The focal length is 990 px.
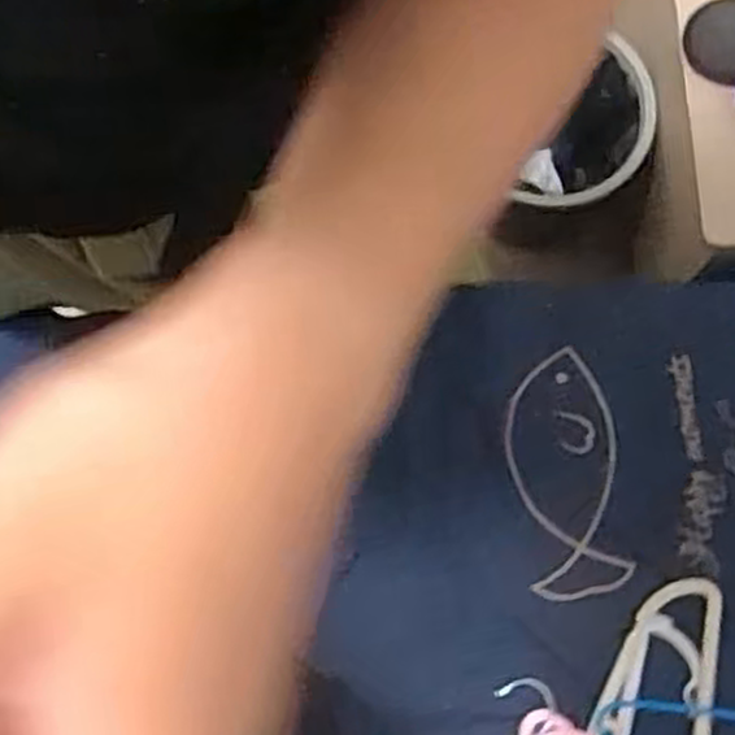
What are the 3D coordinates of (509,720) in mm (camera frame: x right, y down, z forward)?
(119, 291, 824)

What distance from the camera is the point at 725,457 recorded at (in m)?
0.83

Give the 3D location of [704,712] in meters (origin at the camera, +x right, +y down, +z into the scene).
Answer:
(0.275, 0.281, 0.798)

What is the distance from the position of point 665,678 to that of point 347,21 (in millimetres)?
688

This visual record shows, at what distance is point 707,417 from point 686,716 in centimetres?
24.8

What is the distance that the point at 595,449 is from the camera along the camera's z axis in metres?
0.85

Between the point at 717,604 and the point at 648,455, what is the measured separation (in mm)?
135

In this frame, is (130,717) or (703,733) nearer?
(130,717)

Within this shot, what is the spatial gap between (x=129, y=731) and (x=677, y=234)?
2.695 ft

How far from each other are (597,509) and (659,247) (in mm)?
260

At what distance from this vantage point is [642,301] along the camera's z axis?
2.991 feet

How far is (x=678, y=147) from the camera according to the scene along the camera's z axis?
0.90 m

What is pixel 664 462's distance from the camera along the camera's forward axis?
2.769 feet

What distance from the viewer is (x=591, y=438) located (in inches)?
33.62

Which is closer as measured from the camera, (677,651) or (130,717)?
(130,717)

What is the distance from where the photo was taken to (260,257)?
0.21 meters

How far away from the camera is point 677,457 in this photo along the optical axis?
2.771ft

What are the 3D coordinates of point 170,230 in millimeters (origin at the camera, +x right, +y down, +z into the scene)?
(-103, -73, 530)

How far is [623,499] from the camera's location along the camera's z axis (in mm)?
842

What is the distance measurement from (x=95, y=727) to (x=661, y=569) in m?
0.73

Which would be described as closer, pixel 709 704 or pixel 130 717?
pixel 130 717
